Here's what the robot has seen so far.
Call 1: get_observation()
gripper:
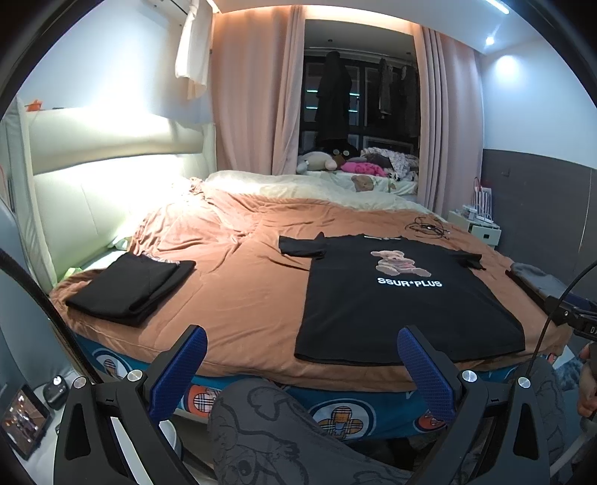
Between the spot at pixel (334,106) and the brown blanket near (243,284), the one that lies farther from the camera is the spot at pixel (334,106).
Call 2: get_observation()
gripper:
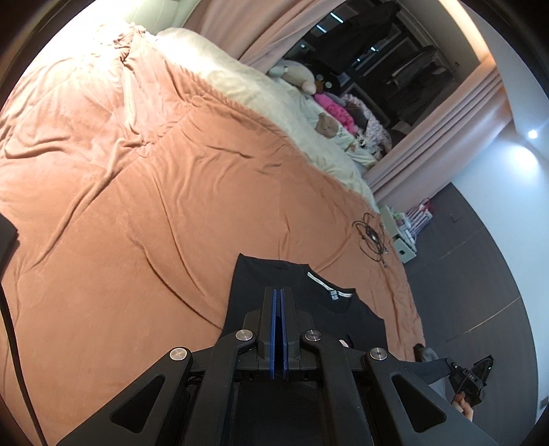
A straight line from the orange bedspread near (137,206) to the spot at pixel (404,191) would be 187.4 centimeters long.
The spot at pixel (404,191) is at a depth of 156.2 centimeters.
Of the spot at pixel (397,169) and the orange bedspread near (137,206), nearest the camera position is the orange bedspread near (137,206).
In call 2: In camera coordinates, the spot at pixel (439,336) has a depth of 111.9 centimeters.
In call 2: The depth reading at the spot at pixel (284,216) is 56.3 centimeters.
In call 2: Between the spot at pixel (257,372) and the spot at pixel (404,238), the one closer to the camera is the spot at pixel (257,372).
